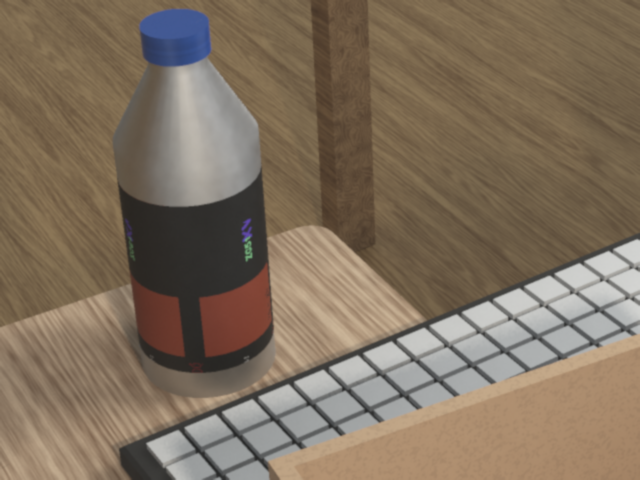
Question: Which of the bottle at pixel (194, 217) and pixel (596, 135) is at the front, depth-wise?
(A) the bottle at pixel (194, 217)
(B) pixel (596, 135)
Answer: A

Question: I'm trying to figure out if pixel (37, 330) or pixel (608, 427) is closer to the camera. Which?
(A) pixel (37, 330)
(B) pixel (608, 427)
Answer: B

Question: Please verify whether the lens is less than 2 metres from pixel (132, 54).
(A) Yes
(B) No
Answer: B

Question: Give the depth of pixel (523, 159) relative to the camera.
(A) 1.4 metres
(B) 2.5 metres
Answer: B

